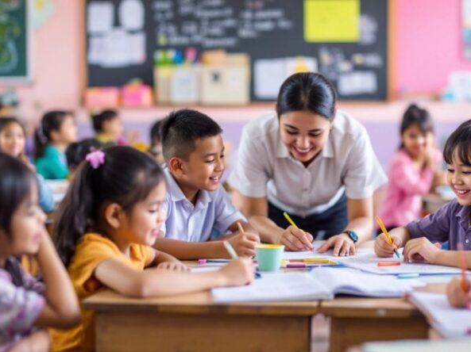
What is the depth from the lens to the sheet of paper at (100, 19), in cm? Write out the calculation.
Opposite edges: (100, 1), (100, 32)
True size across the line of sight ≈ 25.6 cm
Size in the image = 32 - 1 = 31 px
Focal length ≈ 780 px
Distance = focal length * true size / size in the image = 780 * 25.6 / 31 = 644.1 cm
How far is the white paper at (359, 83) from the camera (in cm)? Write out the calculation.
Opposite edges: (337, 84), (377, 81)
True size across the line of sight ≈ 32.5 cm
Size in the image = sqrt((377 - 337)^2 + (84 - 81)^2) = 40 px
Distance = focal length * true size / size in the image = 780 * 32.5 / 40 = 633.8 cm
